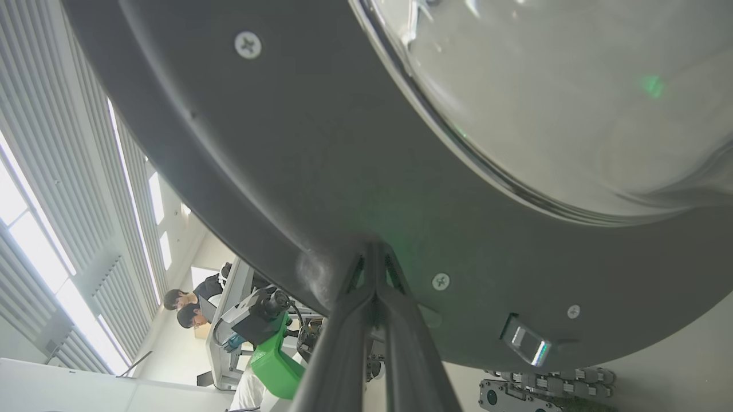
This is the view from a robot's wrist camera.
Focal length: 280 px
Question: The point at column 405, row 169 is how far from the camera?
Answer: The point at column 405, row 169 has a depth from the camera of 11.0cm.

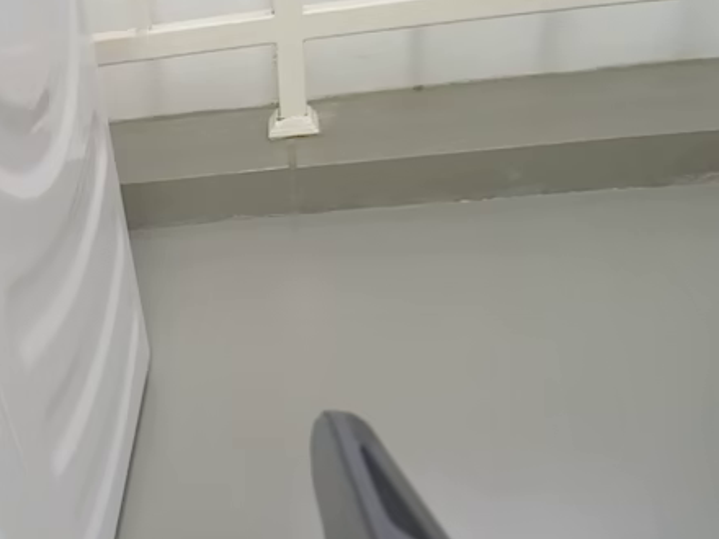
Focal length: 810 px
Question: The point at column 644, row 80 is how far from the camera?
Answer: The point at column 644, row 80 has a depth from the camera of 141.5cm.

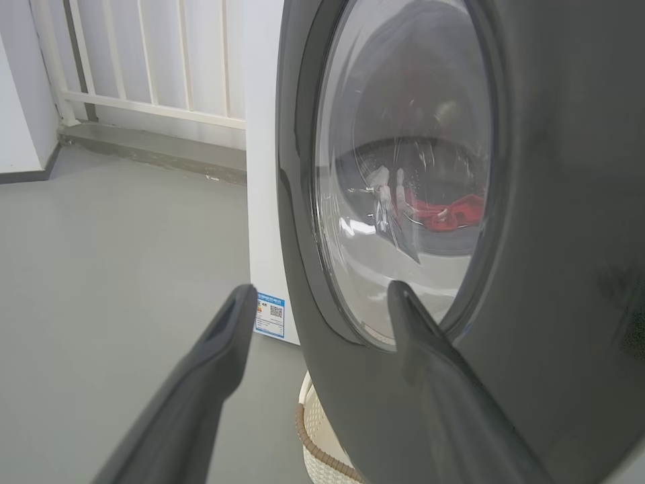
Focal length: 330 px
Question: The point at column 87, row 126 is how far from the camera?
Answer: The point at column 87, row 126 has a depth from the camera of 173.2cm.

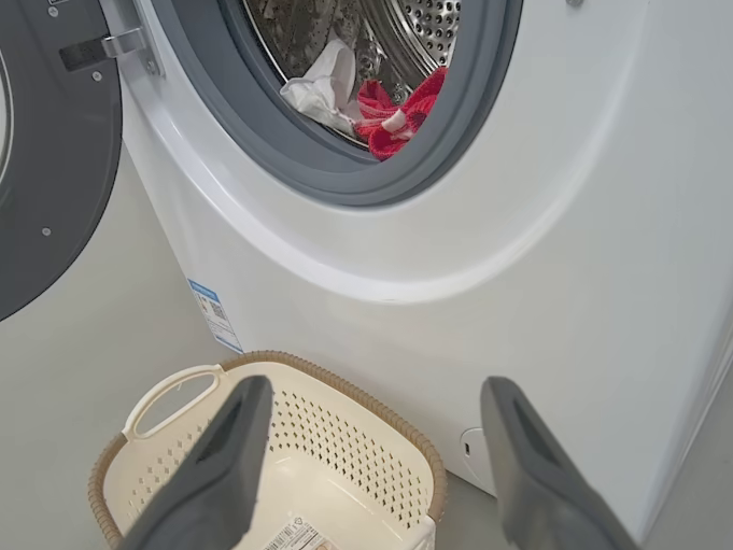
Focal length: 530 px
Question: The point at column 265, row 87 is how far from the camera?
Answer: The point at column 265, row 87 has a depth from the camera of 53.5cm.

